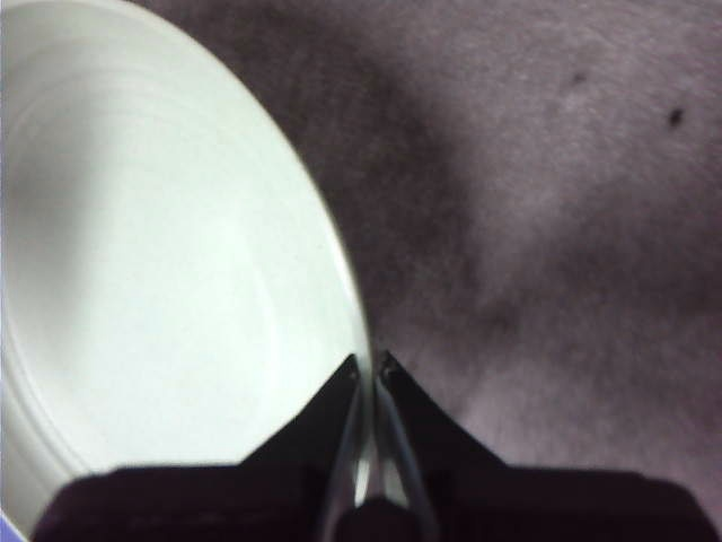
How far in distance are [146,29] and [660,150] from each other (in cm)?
13.4

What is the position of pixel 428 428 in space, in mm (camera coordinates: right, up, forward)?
(11, -29, 92)

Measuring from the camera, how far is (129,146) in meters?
0.167

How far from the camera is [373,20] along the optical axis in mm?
146

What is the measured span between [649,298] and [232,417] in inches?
5.24

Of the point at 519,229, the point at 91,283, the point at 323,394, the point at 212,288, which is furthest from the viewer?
the point at 91,283

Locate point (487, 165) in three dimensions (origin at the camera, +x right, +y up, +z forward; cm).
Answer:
(3.2, 2.8, 13.9)

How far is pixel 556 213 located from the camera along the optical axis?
13.4 cm

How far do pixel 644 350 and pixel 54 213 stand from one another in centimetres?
20.0

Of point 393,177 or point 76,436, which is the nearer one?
point 393,177

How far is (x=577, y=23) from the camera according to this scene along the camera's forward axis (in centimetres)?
12.7

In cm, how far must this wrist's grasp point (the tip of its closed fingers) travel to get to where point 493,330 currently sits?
3.7

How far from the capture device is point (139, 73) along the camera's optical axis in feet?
0.498

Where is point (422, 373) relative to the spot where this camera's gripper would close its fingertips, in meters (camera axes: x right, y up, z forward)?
(0.016, -0.005, 0.019)

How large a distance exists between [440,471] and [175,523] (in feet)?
0.114

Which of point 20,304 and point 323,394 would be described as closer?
point 323,394

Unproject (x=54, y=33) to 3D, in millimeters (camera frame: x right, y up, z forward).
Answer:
(-94, 70, 151)

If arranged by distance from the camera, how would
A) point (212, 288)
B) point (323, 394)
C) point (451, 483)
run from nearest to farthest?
point (451, 483)
point (323, 394)
point (212, 288)

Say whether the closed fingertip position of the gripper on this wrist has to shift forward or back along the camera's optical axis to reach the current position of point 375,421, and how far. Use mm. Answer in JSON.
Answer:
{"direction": "back", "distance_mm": 19}

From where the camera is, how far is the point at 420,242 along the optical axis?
0.487ft

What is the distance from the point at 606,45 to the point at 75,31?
0.480ft

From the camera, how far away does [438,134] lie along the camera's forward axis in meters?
0.143

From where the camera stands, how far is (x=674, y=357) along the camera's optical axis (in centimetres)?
12.6

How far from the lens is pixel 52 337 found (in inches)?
8.00

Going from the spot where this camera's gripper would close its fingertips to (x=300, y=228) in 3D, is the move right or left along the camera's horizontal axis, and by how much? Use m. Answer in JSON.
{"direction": "left", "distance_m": 0.020}

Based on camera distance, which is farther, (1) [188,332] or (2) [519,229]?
(1) [188,332]
